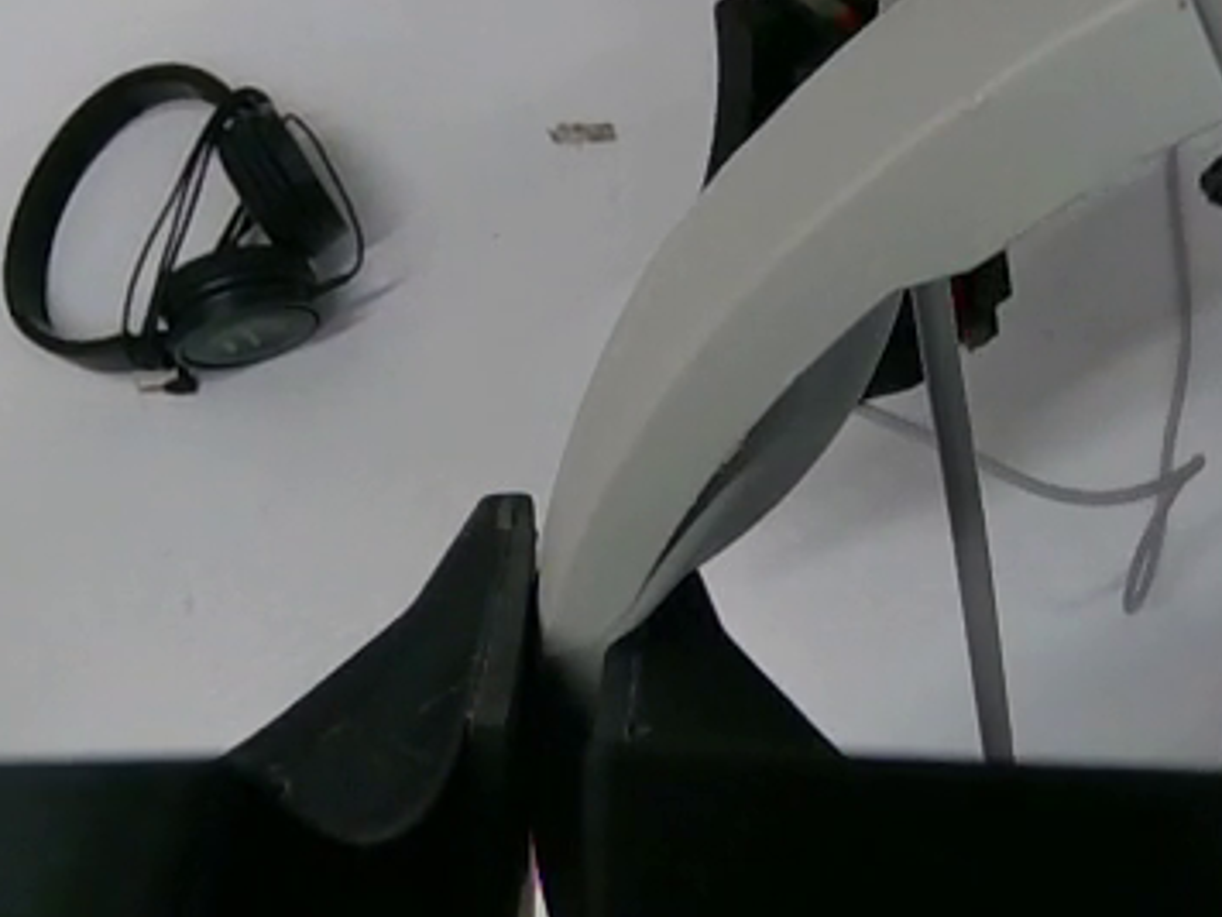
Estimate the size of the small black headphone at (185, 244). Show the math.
Actual size ≈ 13.3 cm
Edge pixels: (136, 368), (247, 91)
Apparent size = √((247 - 136)² + (368 - 91)²) = 298 px
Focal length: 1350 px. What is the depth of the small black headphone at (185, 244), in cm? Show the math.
Depth = focal length · actual size / apparent size = 1350 · 13.3 / 298 = 60.3 cm
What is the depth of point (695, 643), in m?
0.100
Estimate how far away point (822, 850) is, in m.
0.033
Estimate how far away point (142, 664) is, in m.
0.590
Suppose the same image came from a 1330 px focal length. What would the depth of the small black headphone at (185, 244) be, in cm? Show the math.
Depth = focal length · actual size / apparent size = 1330 · 13.3 / 298 = 59.4 cm
